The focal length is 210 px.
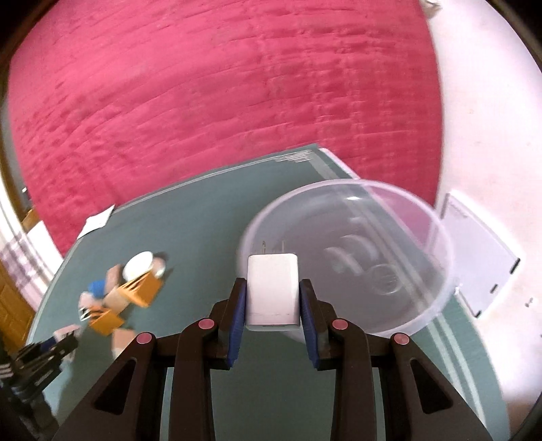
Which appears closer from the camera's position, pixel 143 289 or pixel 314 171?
pixel 143 289

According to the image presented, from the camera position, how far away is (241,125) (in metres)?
0.477

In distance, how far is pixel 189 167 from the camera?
1.709 ft

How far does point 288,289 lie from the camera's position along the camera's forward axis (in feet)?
0.359

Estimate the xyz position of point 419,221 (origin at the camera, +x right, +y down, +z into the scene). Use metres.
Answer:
(0.179, -0.010, 0.208)

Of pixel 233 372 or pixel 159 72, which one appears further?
pixel 159 72

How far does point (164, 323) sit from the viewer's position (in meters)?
0.195

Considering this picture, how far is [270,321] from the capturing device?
0.330 feet

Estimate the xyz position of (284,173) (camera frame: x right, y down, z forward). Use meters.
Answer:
(0.026, -0.114, 0.417)

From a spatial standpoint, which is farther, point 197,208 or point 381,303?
point 197,208

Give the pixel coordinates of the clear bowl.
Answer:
(437, 302)

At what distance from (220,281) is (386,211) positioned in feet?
0.763

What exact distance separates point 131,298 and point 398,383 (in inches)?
11.06

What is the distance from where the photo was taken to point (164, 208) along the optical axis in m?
0.421

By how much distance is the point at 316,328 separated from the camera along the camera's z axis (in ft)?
0.242

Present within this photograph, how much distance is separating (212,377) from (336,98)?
1.966 feet

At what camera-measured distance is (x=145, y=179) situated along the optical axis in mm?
517

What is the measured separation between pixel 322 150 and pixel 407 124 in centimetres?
31.6
